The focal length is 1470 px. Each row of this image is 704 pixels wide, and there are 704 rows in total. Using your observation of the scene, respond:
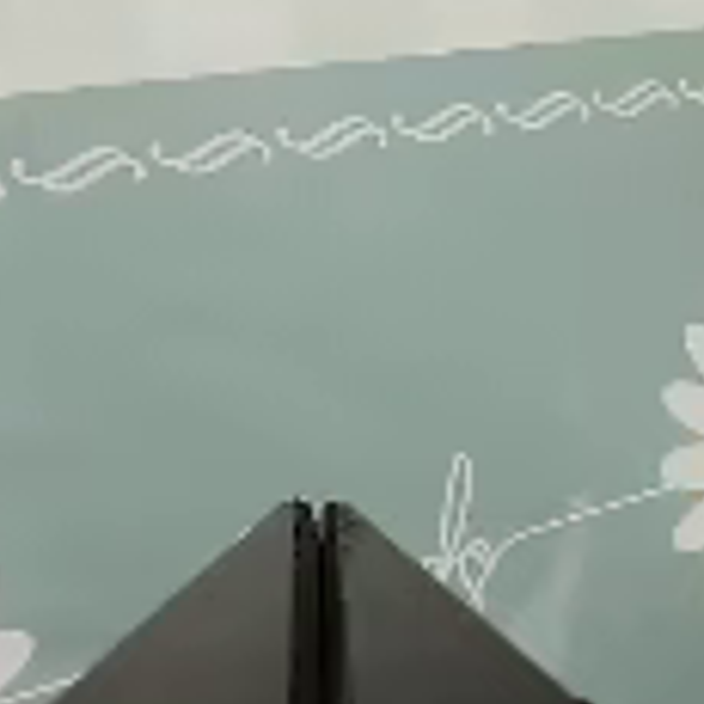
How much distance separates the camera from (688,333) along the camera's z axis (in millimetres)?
437

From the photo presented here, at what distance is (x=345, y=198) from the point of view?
372 mm

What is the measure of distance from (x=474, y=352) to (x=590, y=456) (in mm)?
50

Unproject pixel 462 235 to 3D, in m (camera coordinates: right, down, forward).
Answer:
(0.029, -0.031, 0.391)

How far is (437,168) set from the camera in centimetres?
38.7

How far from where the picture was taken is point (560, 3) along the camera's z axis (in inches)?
16.05

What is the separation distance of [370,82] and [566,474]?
122 millimetres

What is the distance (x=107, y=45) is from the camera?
1.103 feet

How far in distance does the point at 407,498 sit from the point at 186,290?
0.08 meters

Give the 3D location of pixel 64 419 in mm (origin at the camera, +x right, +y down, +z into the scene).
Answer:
(-65, 15, 332)

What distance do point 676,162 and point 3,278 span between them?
208 mm

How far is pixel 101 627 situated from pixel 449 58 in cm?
17.2

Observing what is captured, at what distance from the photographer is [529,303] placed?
404 millimetres

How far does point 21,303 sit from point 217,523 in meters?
0.07

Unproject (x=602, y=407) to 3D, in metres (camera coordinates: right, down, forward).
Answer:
(0.071, 0.016, 0.418)

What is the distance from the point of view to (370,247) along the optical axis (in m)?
0.38

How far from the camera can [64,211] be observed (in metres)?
0.33

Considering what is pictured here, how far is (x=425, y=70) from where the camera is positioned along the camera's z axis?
38.5 cm
